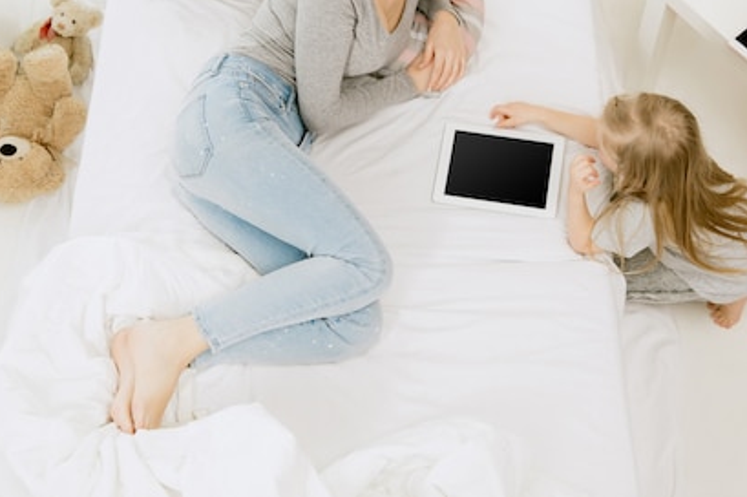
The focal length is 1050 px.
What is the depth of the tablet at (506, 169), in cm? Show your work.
Edge pixels: (438, 160), (560, 177)
Real size ≈ 22.2 cm
Size in the image = √((560 - 438)² + (177 - 160)²) = 123 px
Distance from the camera = focal length · real size / size in the image = 1050 · 22.2 / 123 = 189.5 cm
